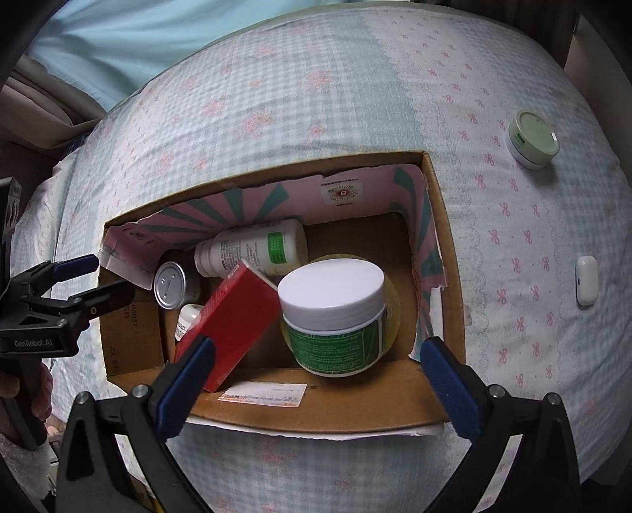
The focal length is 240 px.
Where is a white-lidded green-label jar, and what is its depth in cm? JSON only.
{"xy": [332, 302], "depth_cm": 13.1}
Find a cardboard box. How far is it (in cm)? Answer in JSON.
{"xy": [391, 396], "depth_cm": 14.4}
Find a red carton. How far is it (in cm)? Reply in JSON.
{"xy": [240, 310], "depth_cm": 16.5}
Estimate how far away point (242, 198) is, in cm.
17.6
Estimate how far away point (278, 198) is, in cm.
17.8
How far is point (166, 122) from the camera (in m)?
0.330
